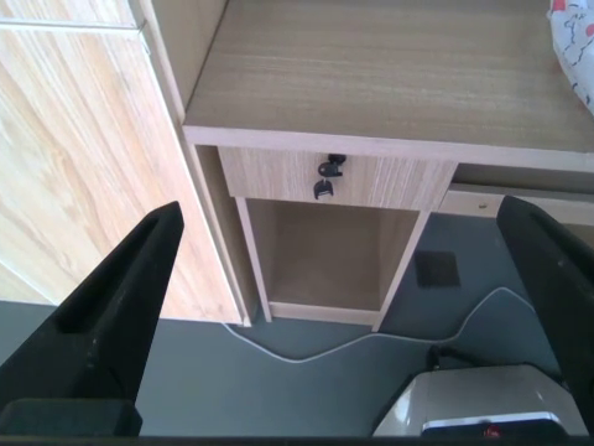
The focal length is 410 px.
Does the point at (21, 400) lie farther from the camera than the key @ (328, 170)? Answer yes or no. no
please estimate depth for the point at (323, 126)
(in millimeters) 450 mm
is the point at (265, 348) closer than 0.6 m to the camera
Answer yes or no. no
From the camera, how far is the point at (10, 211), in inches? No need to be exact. 25 in
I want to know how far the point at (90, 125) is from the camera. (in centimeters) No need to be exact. 47 cm
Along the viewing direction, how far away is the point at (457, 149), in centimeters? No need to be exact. 44 cm
